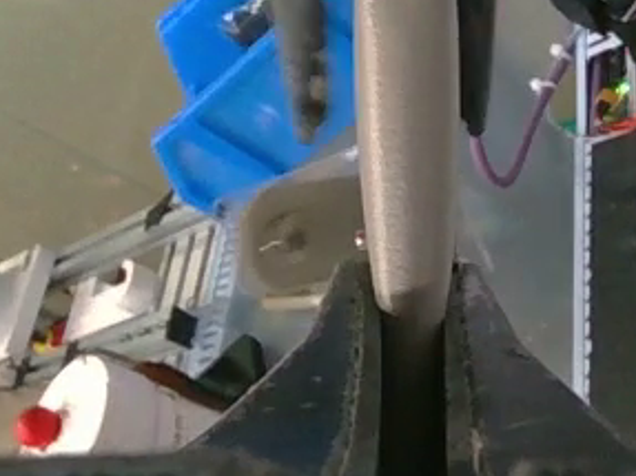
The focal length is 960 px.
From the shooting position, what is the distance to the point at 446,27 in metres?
0.116

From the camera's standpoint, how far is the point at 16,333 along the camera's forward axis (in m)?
1.014

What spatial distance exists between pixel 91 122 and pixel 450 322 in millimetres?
1643

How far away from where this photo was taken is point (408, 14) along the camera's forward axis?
11.5 cm

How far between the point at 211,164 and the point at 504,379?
0.703 metres

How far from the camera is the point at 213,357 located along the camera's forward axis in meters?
0.765

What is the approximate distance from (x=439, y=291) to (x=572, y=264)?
1.472 feet

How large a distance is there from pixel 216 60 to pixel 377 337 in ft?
2.514

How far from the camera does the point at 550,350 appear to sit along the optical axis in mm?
531

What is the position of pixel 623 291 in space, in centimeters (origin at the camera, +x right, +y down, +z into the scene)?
(16.8, 2.9, 50.9)

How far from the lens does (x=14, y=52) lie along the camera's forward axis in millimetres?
1563

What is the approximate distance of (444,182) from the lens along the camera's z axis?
117 millimetres

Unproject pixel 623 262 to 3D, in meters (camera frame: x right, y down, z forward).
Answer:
(0.170, 0.014, 0.516)

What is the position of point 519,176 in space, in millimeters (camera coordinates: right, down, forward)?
(132, -41, 610)

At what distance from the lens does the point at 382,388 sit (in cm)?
9.3

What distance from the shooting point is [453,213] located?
0.390 ft
